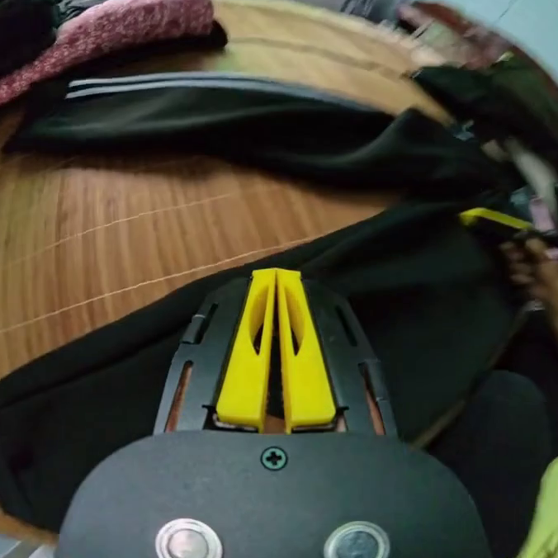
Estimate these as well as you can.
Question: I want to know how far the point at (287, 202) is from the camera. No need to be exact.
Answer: Somewhere near 29 cm.

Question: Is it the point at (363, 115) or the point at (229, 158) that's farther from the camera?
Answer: The more distant is the point at (363, 115).

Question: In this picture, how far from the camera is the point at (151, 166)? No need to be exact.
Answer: 26 cm, roughly.

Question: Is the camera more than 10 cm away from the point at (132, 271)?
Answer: yes

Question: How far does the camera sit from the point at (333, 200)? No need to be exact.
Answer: Approximately 32 cm.

